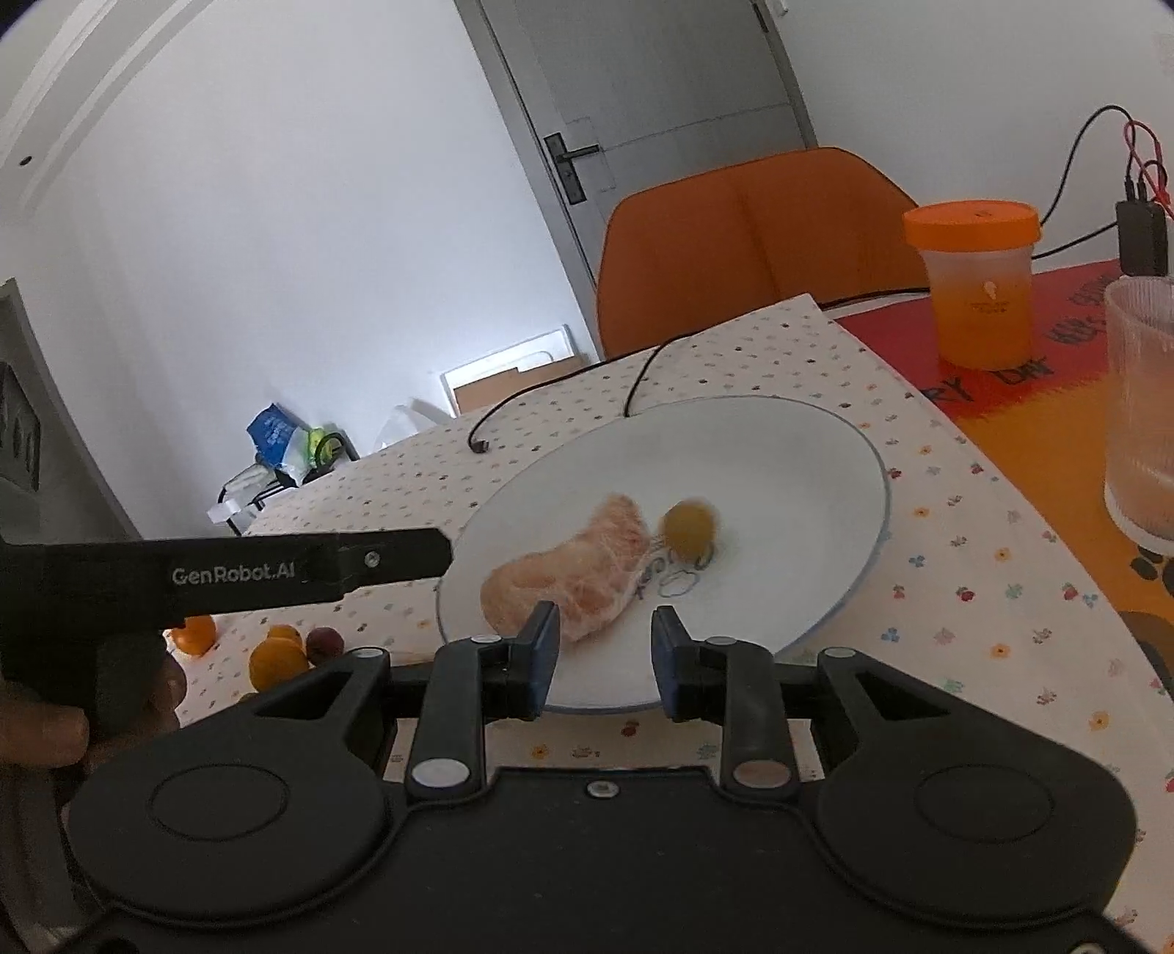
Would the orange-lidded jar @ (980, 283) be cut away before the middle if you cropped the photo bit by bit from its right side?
yes

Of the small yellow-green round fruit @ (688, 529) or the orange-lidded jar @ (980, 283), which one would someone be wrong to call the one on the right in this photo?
the small yellow-green round fruit

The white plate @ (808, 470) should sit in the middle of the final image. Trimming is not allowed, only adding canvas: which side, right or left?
right

